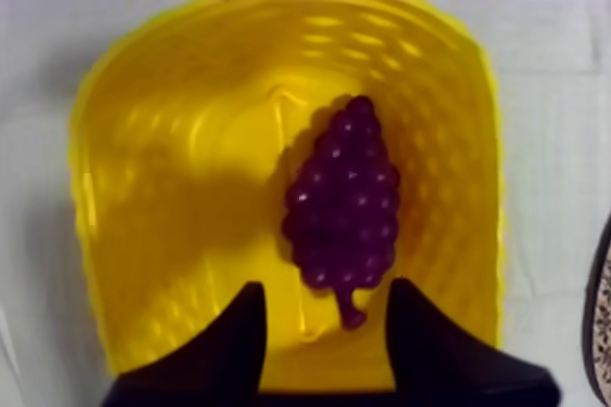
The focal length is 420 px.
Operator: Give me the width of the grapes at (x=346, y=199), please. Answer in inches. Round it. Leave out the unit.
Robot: 3
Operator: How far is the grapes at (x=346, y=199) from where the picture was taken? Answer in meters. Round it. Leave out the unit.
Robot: 0.24
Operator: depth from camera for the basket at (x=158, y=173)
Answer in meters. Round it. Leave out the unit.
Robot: 0.25
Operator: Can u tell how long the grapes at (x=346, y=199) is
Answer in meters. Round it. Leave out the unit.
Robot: 0.12
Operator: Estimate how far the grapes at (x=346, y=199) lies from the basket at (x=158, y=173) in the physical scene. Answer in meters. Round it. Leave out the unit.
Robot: 0.12
